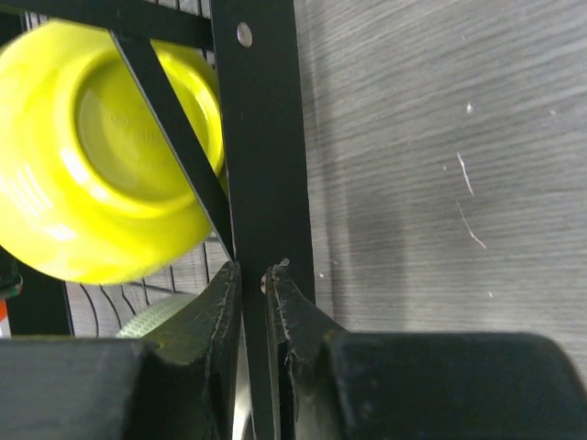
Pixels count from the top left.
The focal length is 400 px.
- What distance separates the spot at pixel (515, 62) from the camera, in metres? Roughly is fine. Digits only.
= 0.15
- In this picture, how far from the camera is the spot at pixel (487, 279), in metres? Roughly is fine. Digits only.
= 0.16
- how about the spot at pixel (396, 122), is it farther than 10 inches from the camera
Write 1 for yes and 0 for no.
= 0
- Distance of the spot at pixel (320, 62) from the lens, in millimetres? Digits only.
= 189
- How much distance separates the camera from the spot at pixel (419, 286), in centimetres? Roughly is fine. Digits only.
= 18
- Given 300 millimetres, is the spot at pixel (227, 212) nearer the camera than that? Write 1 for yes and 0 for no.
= 1
